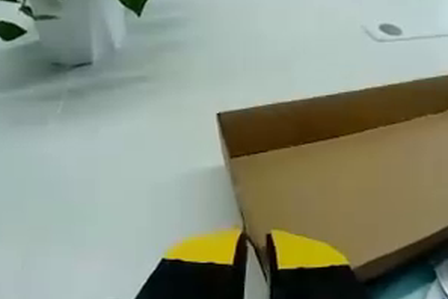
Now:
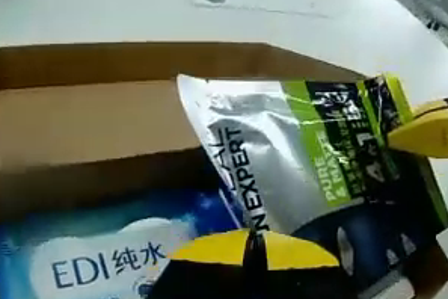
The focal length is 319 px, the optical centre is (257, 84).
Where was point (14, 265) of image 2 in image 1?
out of view
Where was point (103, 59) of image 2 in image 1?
[343, 113]
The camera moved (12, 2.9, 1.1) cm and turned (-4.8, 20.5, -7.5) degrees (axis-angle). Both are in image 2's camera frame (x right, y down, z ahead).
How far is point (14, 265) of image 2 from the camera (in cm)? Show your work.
Match in image 1: out of view, so can't triangulate
Estimated depth ≈ 12.8 cm
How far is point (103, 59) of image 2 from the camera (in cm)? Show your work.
Match in image 1: (343, 113)
Lens distortion: too large to triangulate
Estimated depth ≈ 27.8 cm
